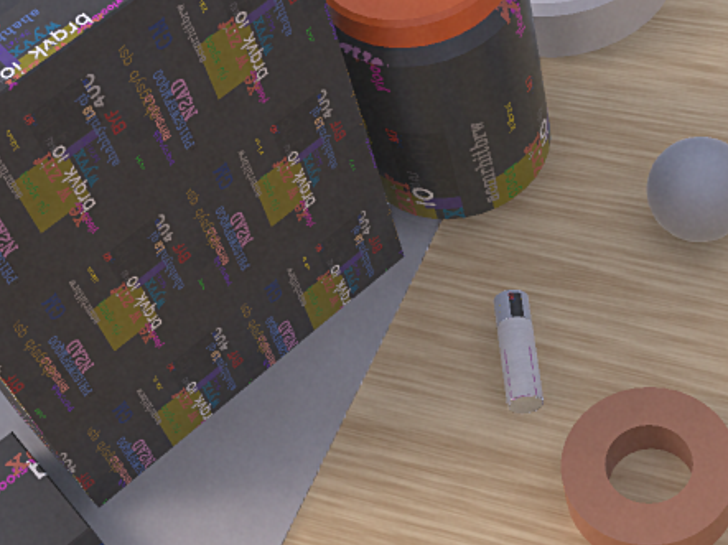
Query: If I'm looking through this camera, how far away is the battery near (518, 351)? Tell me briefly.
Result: Estimated at 62 centimetres.
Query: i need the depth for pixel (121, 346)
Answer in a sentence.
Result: The camera is 58 centimetres from pixel (121, 346).
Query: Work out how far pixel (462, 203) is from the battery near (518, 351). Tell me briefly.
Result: About 8 centimetres, straight-line.
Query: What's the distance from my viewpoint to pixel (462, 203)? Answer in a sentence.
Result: The camera is 66 centimetres from pixel (462, 203).
